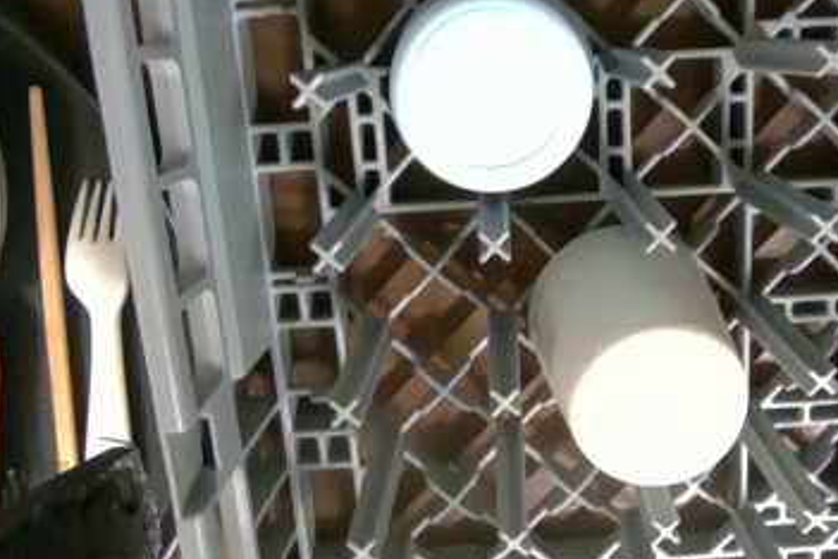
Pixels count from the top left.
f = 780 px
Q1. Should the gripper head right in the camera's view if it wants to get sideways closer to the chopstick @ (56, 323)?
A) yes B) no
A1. B)

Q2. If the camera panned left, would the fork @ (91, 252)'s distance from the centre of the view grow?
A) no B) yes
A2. A)

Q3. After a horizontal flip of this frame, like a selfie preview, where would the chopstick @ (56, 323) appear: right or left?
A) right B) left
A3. A)

